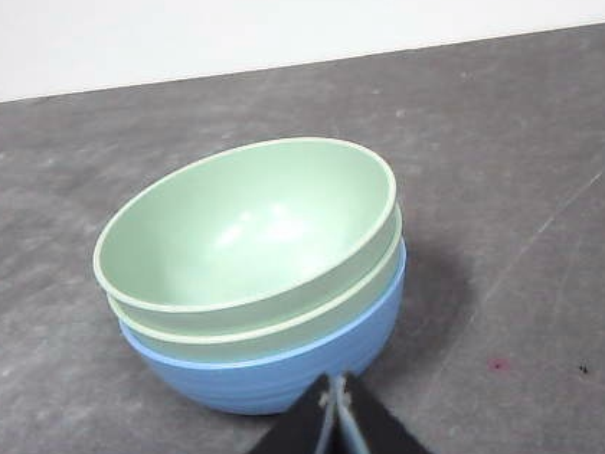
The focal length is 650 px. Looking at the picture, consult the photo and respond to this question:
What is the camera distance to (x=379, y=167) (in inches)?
11.46

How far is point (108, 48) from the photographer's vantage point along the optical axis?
829 millimetres

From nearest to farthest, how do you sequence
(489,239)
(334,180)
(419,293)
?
1. (334,180)
2. (419,293)
3. (489,239)

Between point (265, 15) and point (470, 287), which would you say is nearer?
point (470, 287)

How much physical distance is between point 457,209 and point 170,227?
7.53 inches

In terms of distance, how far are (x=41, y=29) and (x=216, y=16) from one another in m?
0.23

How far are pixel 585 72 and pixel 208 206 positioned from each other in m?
0.40

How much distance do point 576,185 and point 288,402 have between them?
25.9 cm

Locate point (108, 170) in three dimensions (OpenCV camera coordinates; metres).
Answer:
(-0.178, -0.051, 0.615)

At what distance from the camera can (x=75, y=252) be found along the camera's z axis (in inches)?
19.11

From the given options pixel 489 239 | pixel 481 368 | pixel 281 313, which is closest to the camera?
pixel 281 313

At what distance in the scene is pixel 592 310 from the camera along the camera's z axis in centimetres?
31.5

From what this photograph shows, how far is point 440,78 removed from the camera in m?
0.65

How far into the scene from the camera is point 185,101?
75.1cm

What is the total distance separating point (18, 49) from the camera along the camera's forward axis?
0.86 metres

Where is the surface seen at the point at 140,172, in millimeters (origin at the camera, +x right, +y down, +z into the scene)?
(-145, -49, 596)

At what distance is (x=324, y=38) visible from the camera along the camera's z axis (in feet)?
2.51

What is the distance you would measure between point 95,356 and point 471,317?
8.27 inches

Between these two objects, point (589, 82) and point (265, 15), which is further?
point (265, 15)

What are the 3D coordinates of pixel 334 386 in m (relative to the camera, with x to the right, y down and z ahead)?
(0.006, 0.030, 0.121)

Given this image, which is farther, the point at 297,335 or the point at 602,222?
the point at 602,222

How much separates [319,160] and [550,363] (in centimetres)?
15.0

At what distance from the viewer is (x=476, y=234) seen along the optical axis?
1.301 ft
